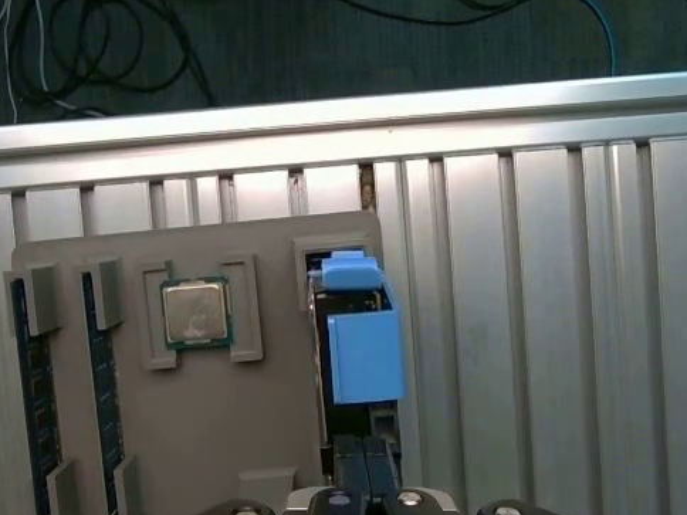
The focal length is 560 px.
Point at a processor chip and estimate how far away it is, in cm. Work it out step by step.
Location: (195, 304)
Endpoints: (193, 280), (200, 347)
Span in the image = √((200 - 193)² + (347 - 280)²) = 67 px
Real span ≈ 3.6 cm
Depth = focal length × real span / span in the image = 560 × 3.6 / 67 = 30.1 cm
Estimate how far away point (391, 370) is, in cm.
15.8
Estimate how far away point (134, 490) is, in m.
0.31
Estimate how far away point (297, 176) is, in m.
0.32
